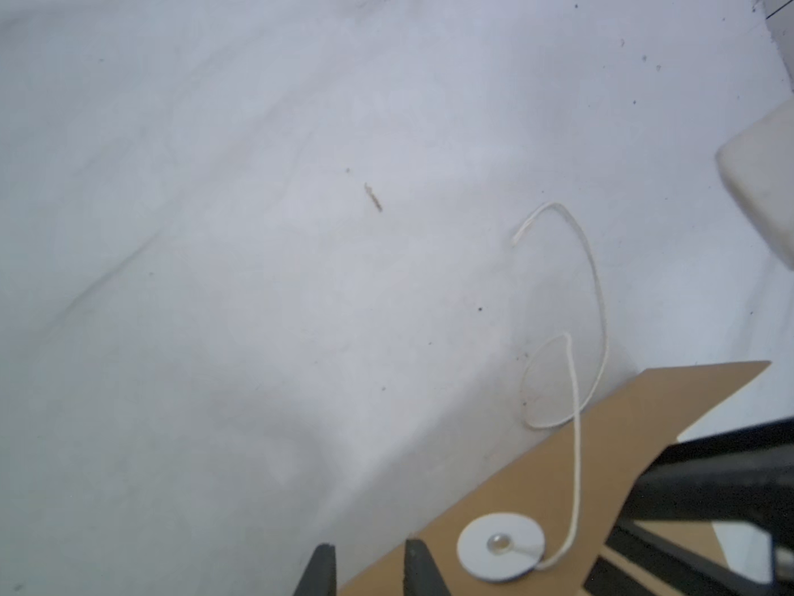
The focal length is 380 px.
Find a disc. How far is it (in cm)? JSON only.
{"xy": [500, 542], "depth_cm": 10.2}
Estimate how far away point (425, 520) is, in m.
0.124
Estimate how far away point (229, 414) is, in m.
0.107
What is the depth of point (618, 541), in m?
0.130
